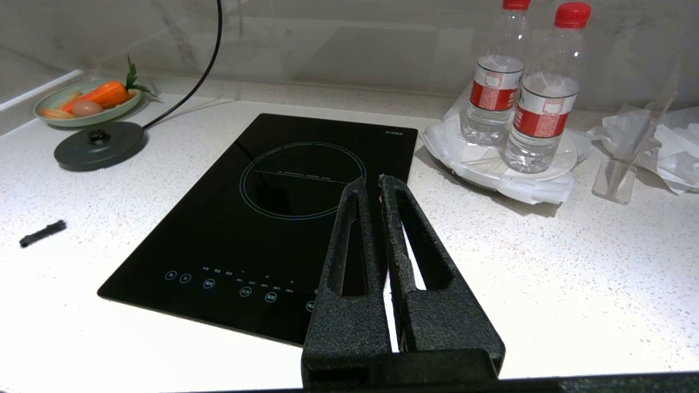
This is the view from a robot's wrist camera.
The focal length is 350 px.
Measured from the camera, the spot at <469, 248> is 43.1 centimeters away.
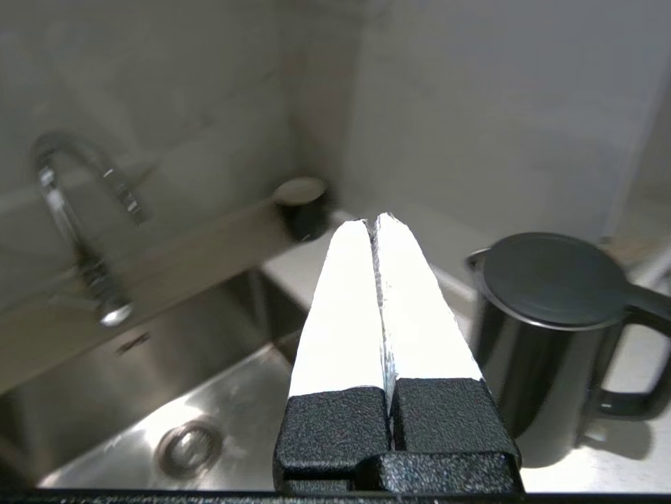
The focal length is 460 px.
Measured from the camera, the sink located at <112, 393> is 76.2 centimeters away.
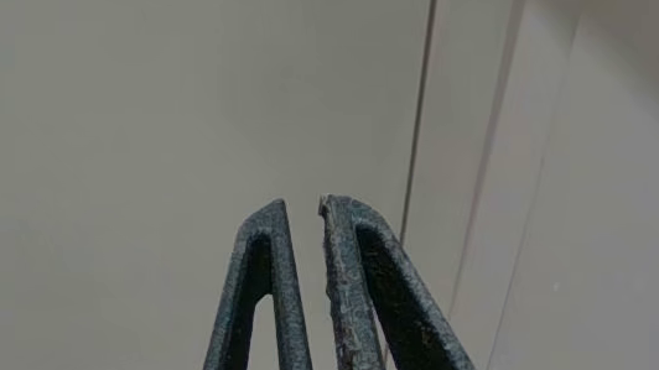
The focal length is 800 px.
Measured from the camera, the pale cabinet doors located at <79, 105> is 45.1 centimeters away.
